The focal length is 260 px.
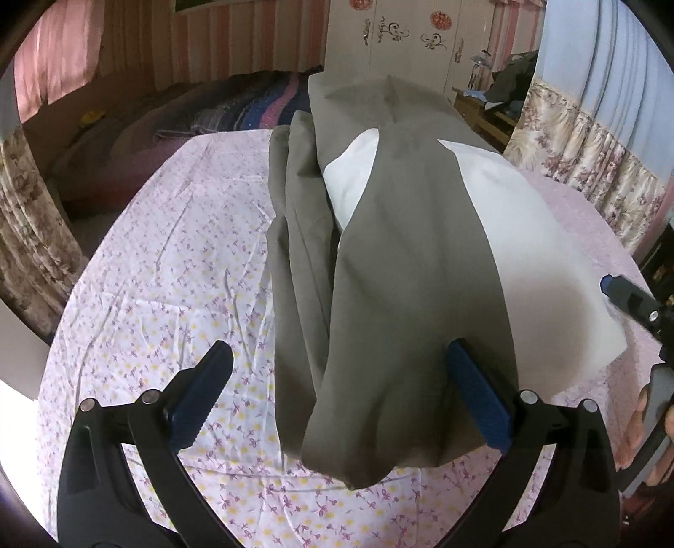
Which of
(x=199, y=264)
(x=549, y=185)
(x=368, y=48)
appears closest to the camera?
(x=199, y=264)

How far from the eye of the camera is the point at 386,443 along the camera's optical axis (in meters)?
0.094

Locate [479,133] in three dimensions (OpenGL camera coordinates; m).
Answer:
(1.021, 0.981, -1.484)

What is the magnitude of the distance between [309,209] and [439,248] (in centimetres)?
8.8

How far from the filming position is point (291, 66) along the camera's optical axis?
222.2cm

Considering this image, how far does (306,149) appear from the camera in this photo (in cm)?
20.3

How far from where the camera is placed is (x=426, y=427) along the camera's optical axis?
0.098 meters

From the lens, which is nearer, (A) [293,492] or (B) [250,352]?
(A) [293,492]

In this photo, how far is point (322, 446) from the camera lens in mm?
92

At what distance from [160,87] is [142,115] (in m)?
1.674

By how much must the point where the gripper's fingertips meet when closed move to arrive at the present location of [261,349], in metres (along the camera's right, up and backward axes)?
(-0.051, -0.018, -0.034)

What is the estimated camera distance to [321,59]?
2.157m

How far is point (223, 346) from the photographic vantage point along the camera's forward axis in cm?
9.8

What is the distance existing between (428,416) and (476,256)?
0.268 feet

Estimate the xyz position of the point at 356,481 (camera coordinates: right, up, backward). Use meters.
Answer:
(0.008, -0.092, -0.086)

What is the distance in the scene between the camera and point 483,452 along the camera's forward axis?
0.121 m

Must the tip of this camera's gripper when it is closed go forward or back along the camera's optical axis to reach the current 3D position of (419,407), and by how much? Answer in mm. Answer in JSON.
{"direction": "back", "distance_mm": 30}

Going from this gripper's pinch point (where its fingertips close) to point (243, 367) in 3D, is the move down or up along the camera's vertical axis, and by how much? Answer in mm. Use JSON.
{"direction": "down", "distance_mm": 29}

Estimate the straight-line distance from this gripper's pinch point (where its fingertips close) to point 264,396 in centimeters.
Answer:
6.3

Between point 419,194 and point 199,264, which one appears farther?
point 199,264

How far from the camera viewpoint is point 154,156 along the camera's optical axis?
1.031 meters

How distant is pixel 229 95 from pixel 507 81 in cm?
181.3

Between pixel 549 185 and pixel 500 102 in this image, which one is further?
pixel 500 102

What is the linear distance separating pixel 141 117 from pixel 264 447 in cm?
200.2

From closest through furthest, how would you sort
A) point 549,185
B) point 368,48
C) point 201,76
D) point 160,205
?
point 160,205, point 549,185, point 368,48, point 201,76

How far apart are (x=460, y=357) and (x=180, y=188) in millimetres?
344

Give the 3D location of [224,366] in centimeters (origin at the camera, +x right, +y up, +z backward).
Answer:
(-4.7, -4.0, -9.5)
